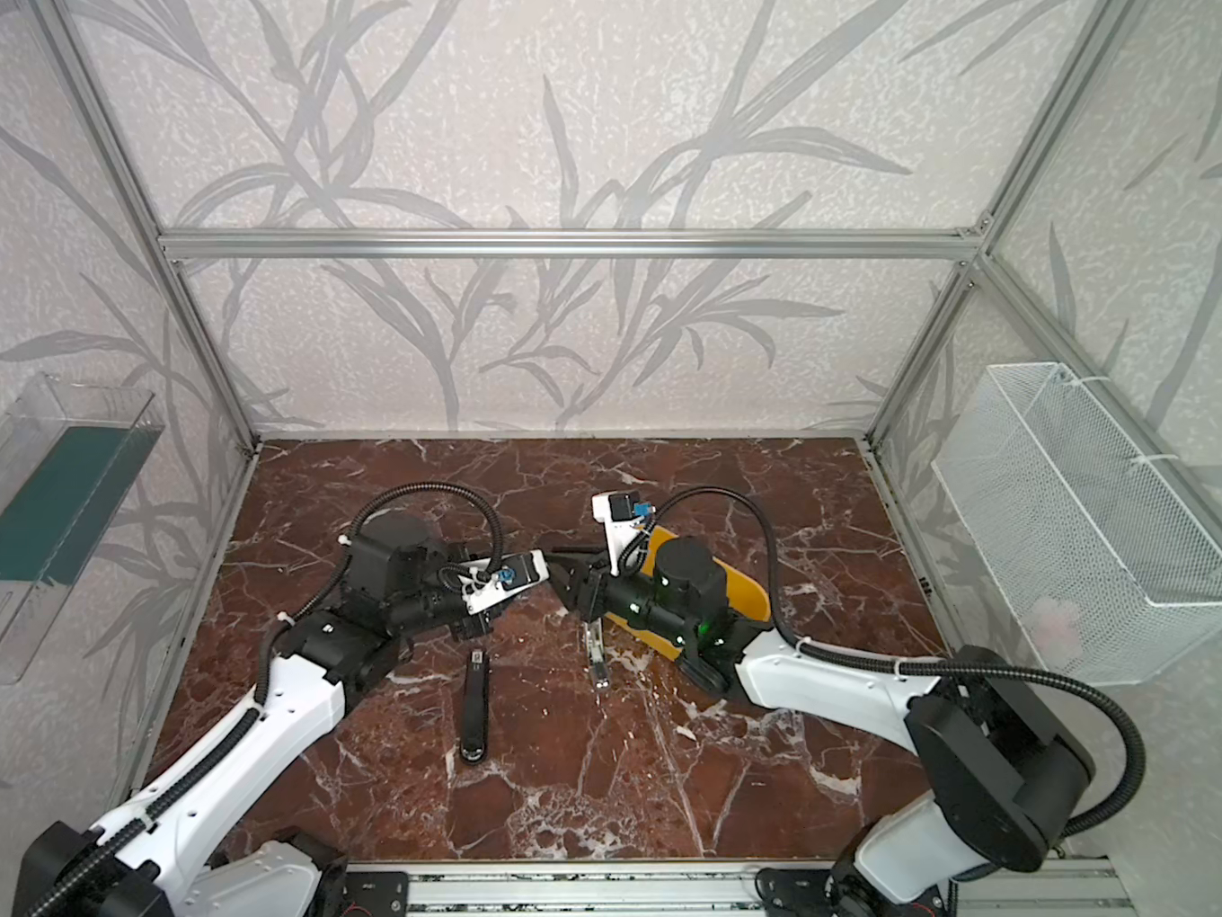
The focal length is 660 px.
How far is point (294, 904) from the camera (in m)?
0.618
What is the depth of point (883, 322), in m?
1.106
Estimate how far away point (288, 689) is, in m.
0.519
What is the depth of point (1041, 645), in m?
0.750
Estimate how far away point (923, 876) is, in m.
0.583
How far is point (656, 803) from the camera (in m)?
0.832
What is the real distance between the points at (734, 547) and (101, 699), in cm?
94.1
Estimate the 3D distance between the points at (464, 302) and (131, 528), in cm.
59.4
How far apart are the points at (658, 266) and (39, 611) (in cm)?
89.7
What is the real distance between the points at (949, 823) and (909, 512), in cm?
81.3
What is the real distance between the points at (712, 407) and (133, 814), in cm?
107.9
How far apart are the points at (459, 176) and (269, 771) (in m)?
0.772
